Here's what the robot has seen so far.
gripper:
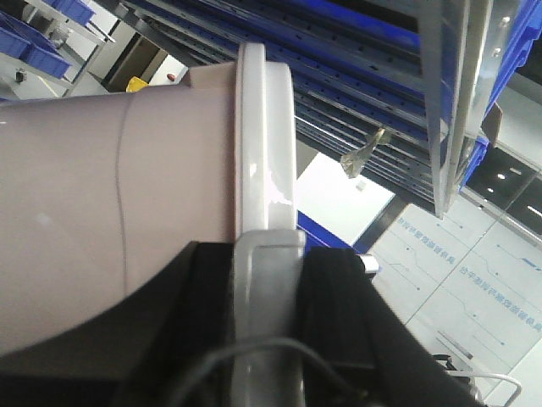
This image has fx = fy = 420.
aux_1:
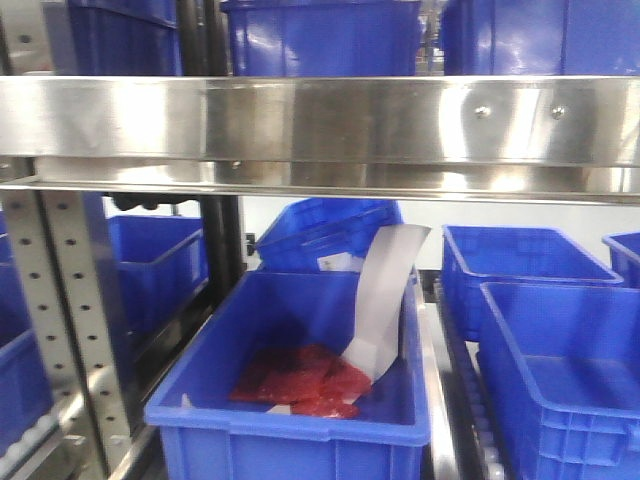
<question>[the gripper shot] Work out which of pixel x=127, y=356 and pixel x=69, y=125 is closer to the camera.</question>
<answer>pixel x=127, y=356</answer>
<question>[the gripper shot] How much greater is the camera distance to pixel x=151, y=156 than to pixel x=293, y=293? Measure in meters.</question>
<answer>0.029 m</answer>
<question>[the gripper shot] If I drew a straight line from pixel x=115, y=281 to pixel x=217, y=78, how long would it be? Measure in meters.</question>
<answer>0.070 m</answer>
